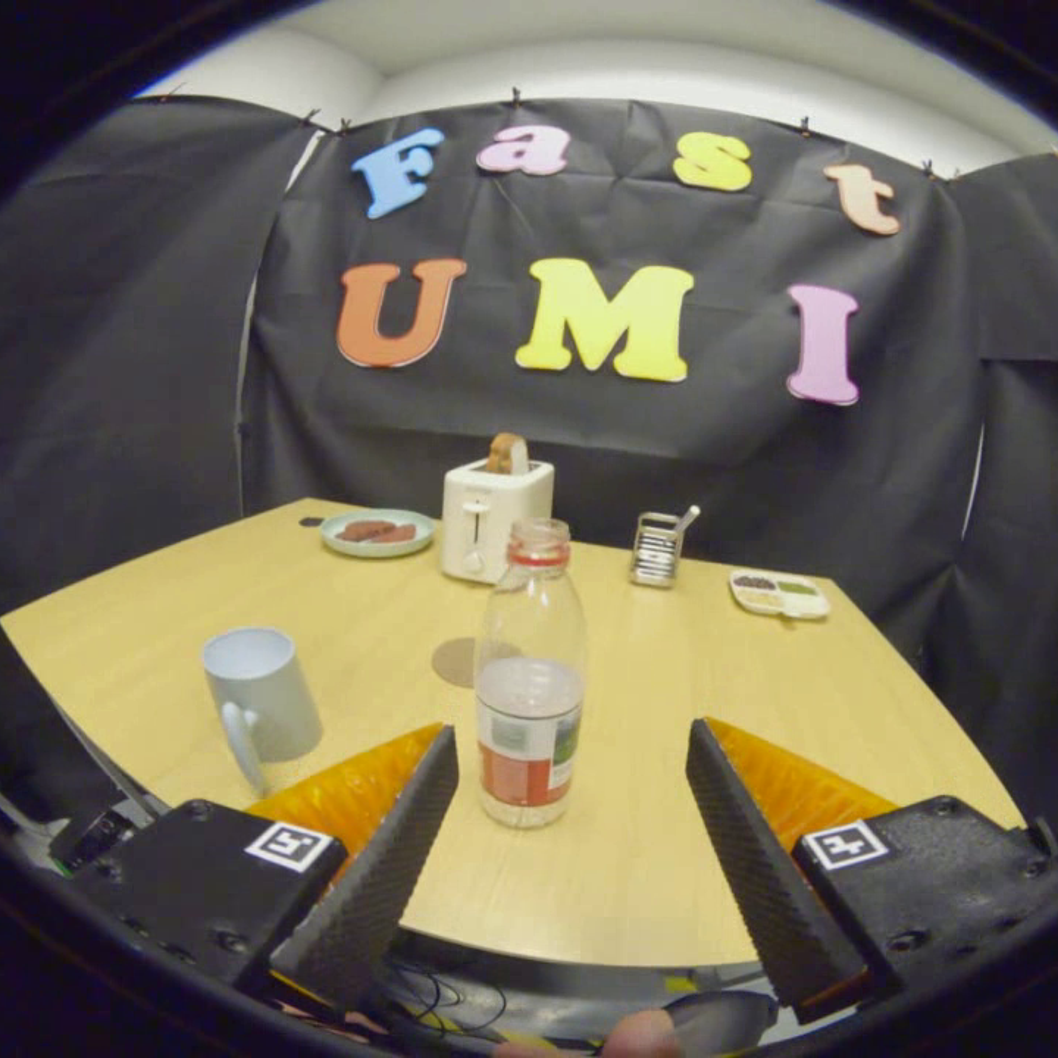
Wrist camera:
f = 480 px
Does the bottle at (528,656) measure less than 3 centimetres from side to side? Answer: no
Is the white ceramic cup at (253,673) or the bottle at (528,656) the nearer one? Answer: the bottle
